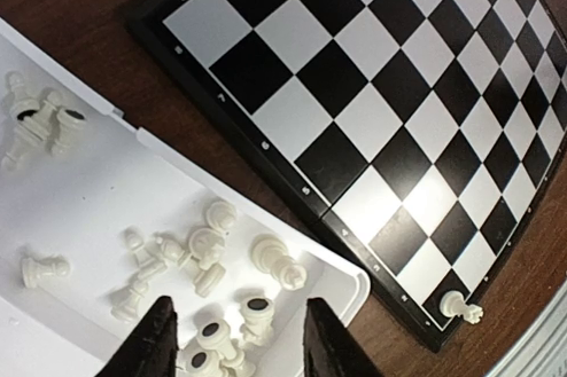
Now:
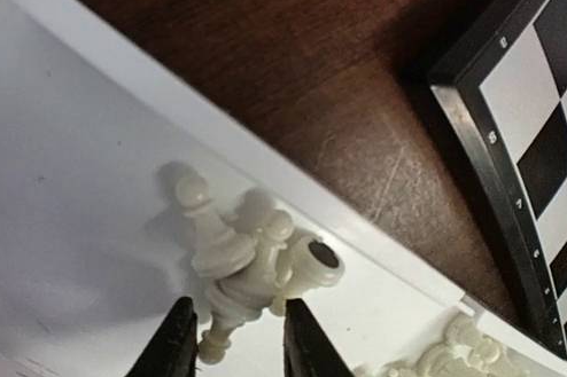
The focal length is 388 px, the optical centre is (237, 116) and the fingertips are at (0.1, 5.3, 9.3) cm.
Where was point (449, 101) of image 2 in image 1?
[141, 31]
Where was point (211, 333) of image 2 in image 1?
[16, 154]
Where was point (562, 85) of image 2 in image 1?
[255, 19]
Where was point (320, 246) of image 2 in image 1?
[75, 112]
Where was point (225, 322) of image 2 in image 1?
[19, 141]
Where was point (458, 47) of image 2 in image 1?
[146, 3]
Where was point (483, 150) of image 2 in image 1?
[171, 58]
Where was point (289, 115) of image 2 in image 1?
[68, 51]
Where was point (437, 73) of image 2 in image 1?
[131, 18]
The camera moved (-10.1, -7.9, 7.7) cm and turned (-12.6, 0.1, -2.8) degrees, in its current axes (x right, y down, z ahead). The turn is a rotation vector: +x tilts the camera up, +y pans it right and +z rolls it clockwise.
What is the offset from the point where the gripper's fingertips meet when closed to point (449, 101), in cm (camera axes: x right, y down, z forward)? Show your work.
Match in image 1: (141, 31)
Lens distortion: too large to triangulate
Estimated depth: about 9.2 cm
Right of the camera: about 5.6 cm
Down from the camera: about -0.4 cm
Offset = (right, down, depth) - fingertips = (5.6, -0.4, 9.2) - (0.1, 5.3, 9.3) = (5.5, -5.7, -0.1) cm
Between the fingers? no
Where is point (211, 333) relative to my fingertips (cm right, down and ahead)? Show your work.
Match in image 1: (16, 154)
Lens distortion: significant, but it mostly cancels in the depth
Without the rotation = (16, 154) rotated by (12.6, -0.1, 2.8) degrees = (14, 57)
Parallax in y = 57 - 333 = -276 px
Pixels from centre = 57 - 116 = -59 px
Depth = (focal length * move down - pixels from centre * move ahead) / parallax = (388 * (-7.9) - (-59) * 7.7) / (-276) = (-3065.2 - (-454.3)) / (-276) = -2610.9 / (-276) = 9.5 cm
Right of the camera: about -0.7 cm
Down from the camera: about 6.0 cm
Offset = (right, down, depth) - fingertips = (-0.7, 6.0, 9.5) - (0.1, 5.3, 9.3) = (-0.8, 0.7, 0.2) cm
Between the fingers? yes
